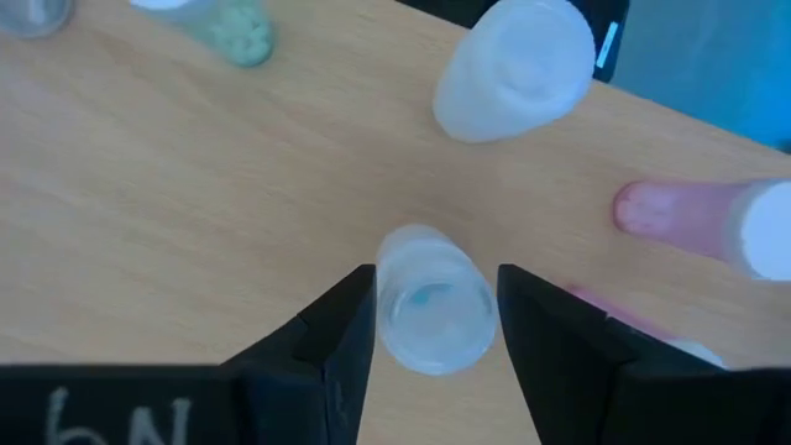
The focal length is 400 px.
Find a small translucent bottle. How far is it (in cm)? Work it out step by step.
Location: (438, 317)
Opposite edges: (378, 300), (493, 300)
Apparent size = 493 - 378 = 115 px
Actual size ≈ 2.6 cm
Distance from the camera = focal length * actual size / apparent size = 400 * 2.6 / 115 = 9.0 cm
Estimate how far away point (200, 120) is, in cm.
14.9
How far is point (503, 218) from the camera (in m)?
0.158
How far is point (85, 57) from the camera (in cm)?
14.5
